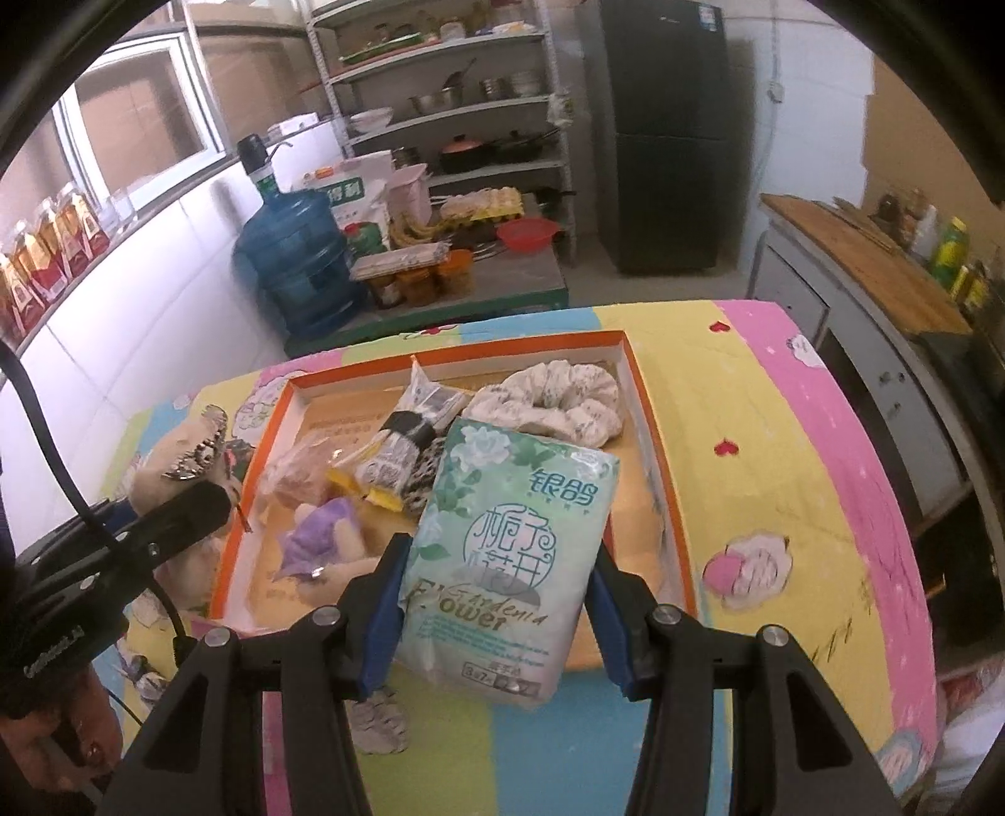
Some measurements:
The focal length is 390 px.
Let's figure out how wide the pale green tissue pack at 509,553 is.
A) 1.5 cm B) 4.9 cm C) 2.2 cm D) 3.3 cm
B
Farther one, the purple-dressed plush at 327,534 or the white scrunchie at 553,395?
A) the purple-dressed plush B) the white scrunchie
B
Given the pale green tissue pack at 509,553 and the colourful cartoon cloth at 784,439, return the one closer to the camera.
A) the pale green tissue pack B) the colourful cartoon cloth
A
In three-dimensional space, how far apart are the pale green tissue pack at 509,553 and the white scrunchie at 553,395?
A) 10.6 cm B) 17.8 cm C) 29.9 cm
B
